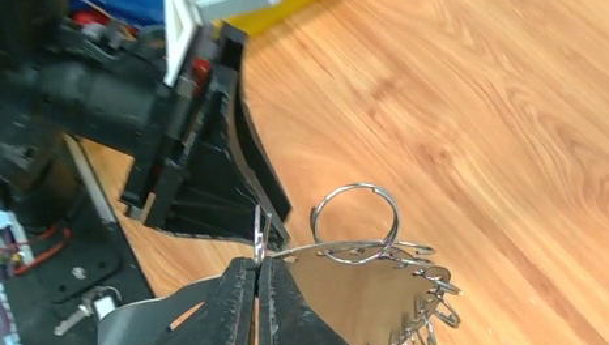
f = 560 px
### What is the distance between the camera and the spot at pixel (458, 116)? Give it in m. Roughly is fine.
0.53 m.

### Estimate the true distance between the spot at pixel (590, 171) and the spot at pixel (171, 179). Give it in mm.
366 mm.

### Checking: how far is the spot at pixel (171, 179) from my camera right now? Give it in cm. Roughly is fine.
29 cm.

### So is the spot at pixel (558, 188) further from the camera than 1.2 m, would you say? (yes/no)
No.

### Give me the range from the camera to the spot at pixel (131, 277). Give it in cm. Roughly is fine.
47 cm.

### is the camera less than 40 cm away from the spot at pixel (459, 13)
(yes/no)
No.

